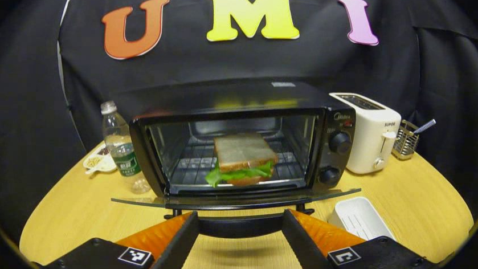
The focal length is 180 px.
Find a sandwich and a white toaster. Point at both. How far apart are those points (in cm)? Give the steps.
Sandwich: at (246, 162), depth ≈ 27.5 cm
White toaster: at (378, 119), depth ≈ 27.3 cm
Difference in the image plane ≈ 26.2 cm
Depth difference = 27.5 − 27.3 = 0.2 cm
Distance = √(difference in the image plane² + depth difference²) = √(26.2² + 0.2²) = 26.2 cm
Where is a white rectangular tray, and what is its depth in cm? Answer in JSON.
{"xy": [355, 217], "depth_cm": 23.4}
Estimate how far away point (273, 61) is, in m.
0.597
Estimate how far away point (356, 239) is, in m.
0.080
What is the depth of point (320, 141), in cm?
24.5
